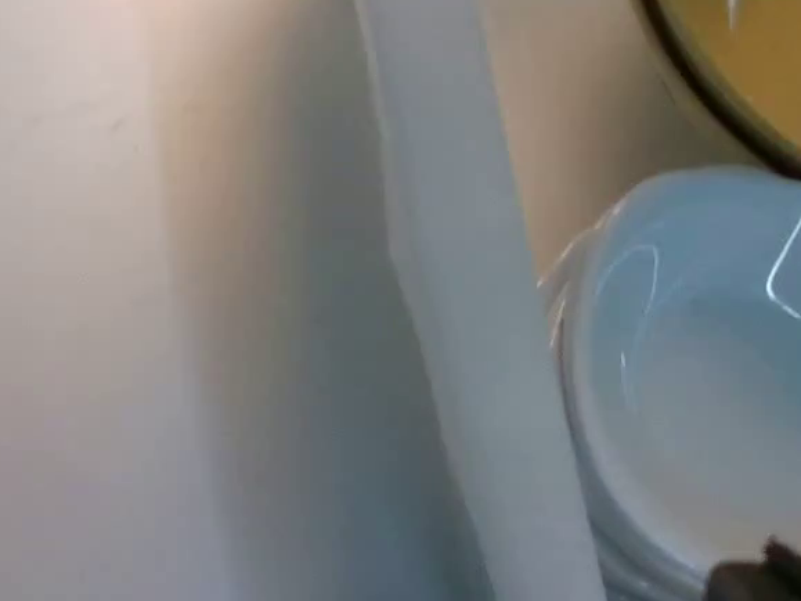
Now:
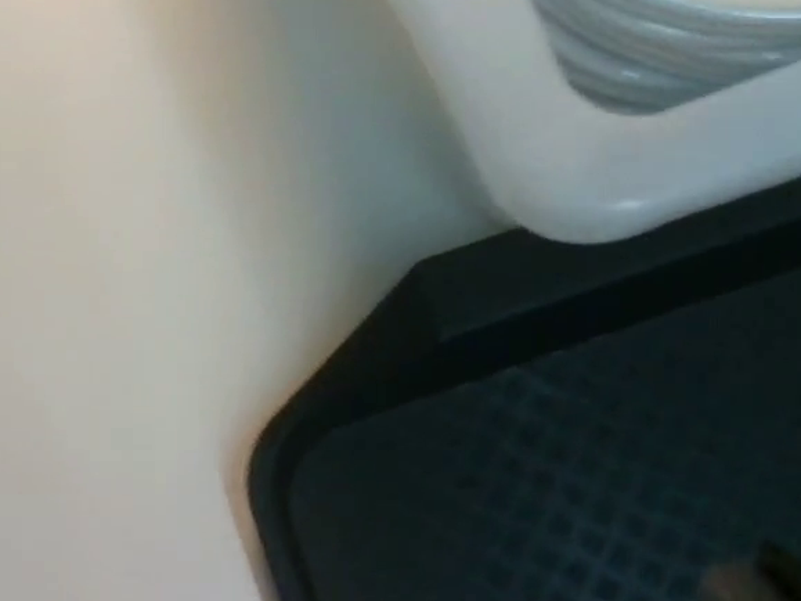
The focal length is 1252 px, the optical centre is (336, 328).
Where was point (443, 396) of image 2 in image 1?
out of view
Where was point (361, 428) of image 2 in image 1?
out of view
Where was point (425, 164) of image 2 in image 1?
[442, 592]
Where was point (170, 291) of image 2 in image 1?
out of view
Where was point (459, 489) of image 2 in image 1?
out of view
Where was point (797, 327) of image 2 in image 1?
out of view
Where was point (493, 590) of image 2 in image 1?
out of view
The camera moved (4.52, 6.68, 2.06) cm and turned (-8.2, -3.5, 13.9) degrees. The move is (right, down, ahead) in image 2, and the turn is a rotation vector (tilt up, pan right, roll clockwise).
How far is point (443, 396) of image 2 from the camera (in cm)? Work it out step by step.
Same point in image 1: out of view, so can't triangulate
Depth ≈ 38.4 cm
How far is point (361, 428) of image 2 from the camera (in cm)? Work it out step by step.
Same point in image 1: out of view, so can't triangulate
Depth ≈ 38.1 cm
